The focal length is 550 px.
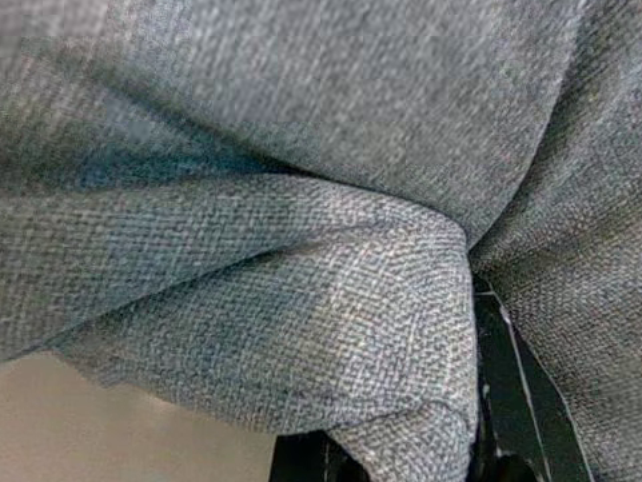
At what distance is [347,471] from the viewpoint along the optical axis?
0.207 feet

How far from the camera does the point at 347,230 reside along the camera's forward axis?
0.203 ft

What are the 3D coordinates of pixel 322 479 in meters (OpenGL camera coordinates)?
(0.000, -0.027, -0.061)

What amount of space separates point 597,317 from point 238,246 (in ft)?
0.173

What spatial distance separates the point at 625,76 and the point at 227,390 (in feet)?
0.191

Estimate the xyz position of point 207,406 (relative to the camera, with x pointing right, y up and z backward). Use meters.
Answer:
(-0.013, -0.019, -0.065)

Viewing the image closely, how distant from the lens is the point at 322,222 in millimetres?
61

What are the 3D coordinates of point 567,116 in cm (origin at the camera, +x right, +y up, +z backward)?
(3.1, 1.5, -6.4)

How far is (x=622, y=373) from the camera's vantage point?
76 mm

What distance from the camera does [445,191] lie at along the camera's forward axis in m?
0.068

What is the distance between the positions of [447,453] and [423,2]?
48 millimetres

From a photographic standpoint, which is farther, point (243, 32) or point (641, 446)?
point (641, 446)

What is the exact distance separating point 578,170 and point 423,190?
0.022 m

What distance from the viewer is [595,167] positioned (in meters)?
0.069

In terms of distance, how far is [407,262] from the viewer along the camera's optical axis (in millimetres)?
62

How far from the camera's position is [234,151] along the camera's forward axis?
63 mm

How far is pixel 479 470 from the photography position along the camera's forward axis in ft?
0.212

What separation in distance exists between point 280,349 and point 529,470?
0.031m

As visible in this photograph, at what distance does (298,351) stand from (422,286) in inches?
0.63
